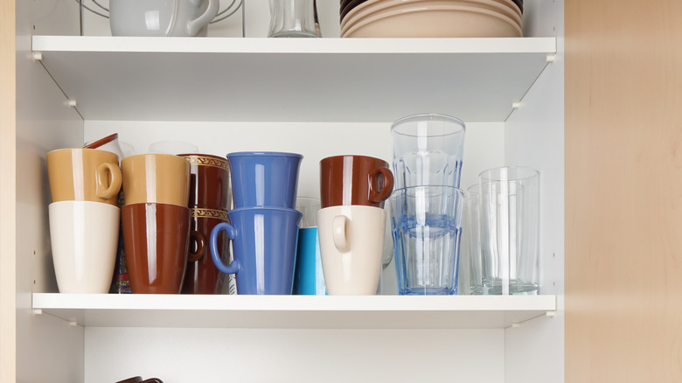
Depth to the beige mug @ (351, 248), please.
1.25 metres.

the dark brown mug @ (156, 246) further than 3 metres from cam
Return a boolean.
False

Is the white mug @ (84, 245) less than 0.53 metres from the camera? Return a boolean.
False

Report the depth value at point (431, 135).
1.31 metres.

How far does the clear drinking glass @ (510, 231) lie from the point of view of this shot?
1.31 metres.

